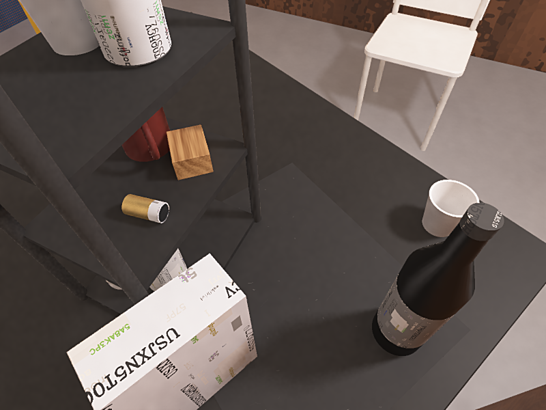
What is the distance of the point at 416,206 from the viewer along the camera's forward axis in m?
0.70

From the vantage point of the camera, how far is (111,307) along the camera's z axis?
571 millimetres

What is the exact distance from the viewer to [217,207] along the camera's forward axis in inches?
27.13

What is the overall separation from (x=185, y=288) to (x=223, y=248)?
0.889 feet

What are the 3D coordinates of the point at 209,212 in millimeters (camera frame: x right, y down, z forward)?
(-120, 15, 681)

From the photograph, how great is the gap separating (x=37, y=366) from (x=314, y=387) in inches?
16.02

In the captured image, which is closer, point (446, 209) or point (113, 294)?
point (113, 294)

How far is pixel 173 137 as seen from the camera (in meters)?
0.49

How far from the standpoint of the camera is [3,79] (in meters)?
0.33

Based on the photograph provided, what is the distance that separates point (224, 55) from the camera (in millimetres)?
1039

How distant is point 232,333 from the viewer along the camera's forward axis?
15.66 inches

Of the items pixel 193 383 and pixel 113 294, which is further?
pixel 113 294

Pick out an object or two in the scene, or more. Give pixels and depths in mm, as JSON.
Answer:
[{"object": "battery", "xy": [145, 208], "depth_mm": 434}, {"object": "cup", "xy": [448, 201], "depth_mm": 658}, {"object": "box", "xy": [170, 345], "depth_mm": 329}, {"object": "block", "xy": [189, 152], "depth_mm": 477}]

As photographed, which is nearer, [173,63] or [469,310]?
[173,63]

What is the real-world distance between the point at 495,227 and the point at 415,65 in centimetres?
148.1

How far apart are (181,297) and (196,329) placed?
37mm

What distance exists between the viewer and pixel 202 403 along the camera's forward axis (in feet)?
1.61

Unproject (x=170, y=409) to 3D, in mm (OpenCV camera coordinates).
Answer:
(-119, 238, 418)
